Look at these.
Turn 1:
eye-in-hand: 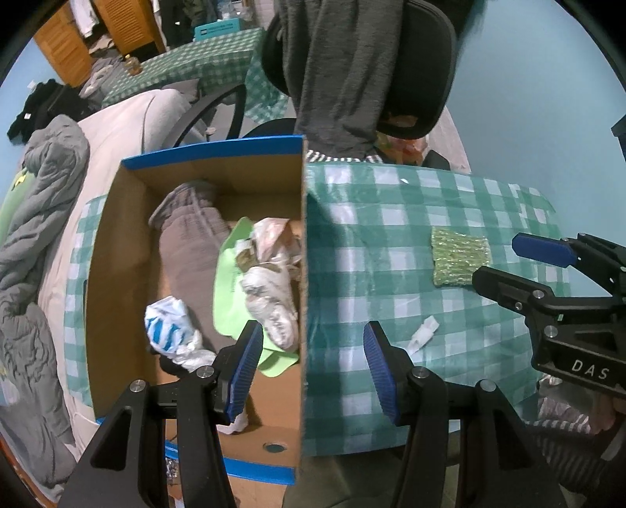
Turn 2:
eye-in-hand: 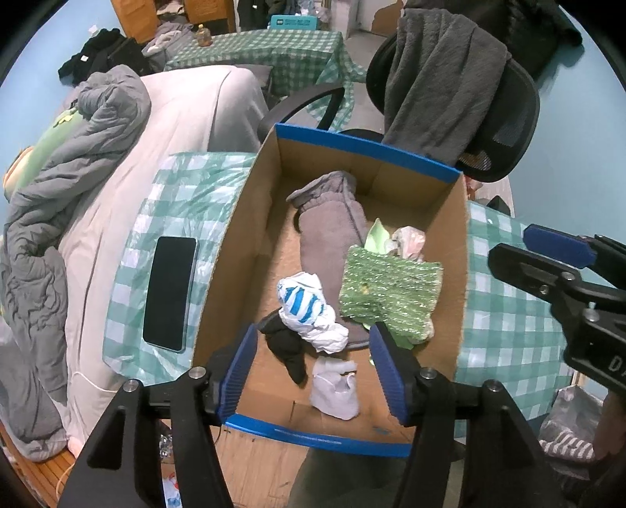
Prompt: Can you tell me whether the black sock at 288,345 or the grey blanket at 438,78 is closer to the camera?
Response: the black sock

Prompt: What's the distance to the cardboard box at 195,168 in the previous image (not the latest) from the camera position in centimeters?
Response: 23.8 cm

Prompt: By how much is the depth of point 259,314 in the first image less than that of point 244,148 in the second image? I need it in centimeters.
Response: 80.2 cm

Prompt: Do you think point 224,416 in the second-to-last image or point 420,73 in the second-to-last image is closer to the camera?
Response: point 224,416 in the second-to-last image

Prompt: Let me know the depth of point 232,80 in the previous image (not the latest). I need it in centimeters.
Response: 106.3 cm

